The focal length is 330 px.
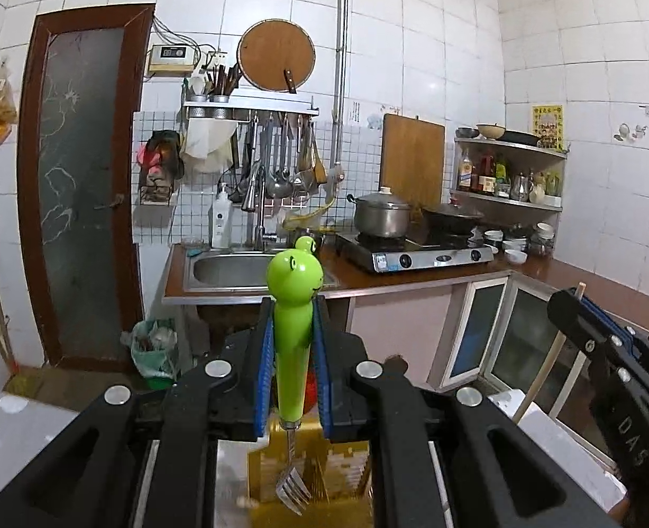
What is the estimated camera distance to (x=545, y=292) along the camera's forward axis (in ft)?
4.090

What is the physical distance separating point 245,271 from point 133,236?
0.607m

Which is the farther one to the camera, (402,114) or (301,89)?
(402,114)

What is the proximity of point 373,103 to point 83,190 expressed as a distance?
4.844 ft

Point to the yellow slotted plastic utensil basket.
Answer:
(311, 515)

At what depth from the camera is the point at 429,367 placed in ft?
5.000

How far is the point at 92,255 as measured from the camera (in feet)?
4.109

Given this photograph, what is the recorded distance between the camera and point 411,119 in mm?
1603

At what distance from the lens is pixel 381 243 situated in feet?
4.303

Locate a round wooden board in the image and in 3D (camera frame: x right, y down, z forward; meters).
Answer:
(276, 55), at (-0.199, -0.937, 1.252)

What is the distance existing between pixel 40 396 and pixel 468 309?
6.894 ft

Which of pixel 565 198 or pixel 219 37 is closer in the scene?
pixel 219 37

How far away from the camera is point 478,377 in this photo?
1609mm

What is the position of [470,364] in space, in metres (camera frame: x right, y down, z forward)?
(0.777, 0.542, 1.560)

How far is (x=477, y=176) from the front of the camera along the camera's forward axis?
1.762m

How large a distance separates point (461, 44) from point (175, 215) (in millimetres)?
1975

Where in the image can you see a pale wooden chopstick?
(546, 366)

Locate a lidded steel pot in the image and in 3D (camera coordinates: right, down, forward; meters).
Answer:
(382, 213), at (0.233, -0.198, 1.279)

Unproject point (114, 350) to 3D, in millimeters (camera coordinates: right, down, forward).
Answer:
(-1078, 487, 1420)

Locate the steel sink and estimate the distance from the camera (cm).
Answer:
(239, 268), 117.9 cm

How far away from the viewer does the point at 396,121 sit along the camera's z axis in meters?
1.574
